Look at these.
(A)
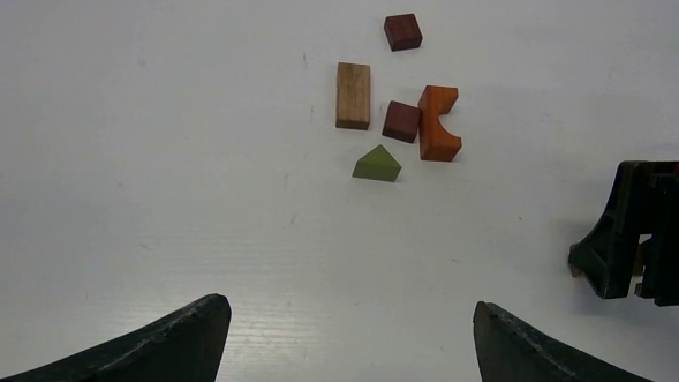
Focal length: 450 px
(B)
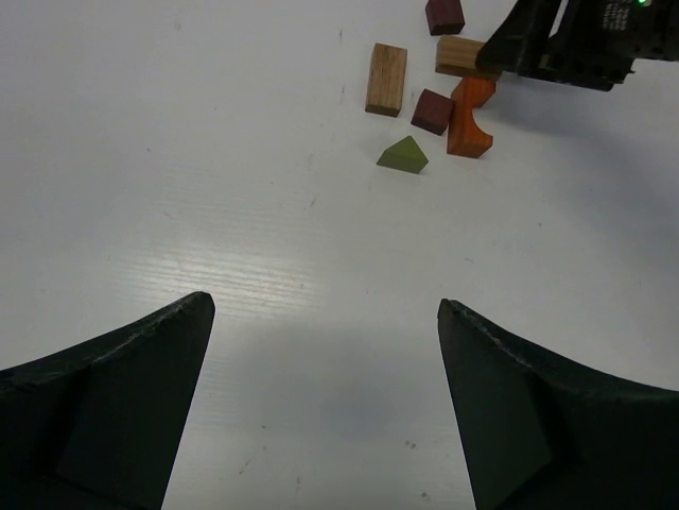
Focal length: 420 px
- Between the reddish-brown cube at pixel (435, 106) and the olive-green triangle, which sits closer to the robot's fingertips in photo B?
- the olive-green triangle
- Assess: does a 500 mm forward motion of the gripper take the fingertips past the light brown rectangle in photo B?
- yes
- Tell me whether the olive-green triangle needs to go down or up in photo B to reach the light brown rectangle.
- up
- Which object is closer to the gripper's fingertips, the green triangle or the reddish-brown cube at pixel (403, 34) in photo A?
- the green triangle
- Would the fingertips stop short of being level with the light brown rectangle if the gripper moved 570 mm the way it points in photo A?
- no
